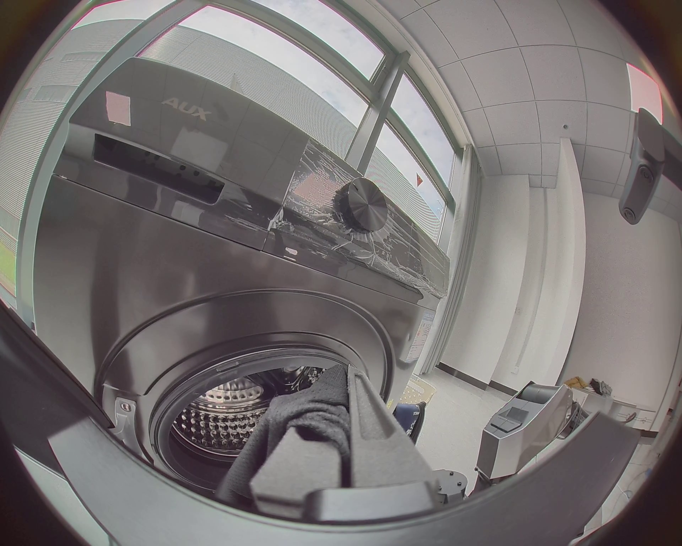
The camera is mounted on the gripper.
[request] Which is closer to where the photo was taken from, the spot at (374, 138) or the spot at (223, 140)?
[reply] The spot at (223, 140)
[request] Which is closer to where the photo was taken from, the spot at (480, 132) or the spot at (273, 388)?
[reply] The spot at (273, 388)
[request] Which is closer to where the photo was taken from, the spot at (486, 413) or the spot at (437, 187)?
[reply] The spot at (486, 413)
